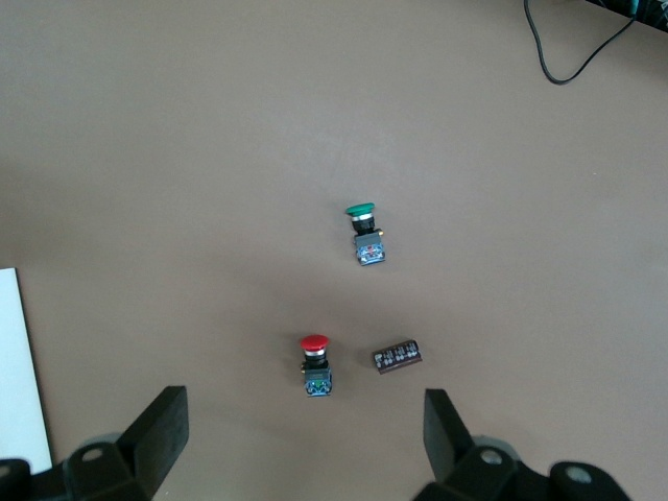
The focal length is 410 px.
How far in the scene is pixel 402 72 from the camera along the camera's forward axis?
1.747ft

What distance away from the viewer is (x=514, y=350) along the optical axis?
22.33 inches

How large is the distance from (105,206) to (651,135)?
0.748 meters

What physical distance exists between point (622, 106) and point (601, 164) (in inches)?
3.09

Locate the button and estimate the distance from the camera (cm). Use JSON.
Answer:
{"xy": [316, 368], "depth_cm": 54.5}

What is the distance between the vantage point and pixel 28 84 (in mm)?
543

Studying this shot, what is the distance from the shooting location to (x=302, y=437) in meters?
0.586

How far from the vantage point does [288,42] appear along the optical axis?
53.1cm

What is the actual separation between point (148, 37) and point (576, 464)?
0.633 meters

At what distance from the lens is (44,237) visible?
564 mm

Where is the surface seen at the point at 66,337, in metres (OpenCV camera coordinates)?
(-0.390, 0.124, 0.577)

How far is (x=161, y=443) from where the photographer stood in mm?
128

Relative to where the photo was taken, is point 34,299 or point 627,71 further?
point 34,299

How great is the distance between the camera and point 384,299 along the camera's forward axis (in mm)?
563

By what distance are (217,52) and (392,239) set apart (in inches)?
13.51

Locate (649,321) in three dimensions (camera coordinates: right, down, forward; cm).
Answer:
(43.8, 9.8, 56.0)

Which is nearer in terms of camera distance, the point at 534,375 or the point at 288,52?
the point at 288,52

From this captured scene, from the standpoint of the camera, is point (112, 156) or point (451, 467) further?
point (112, 156)
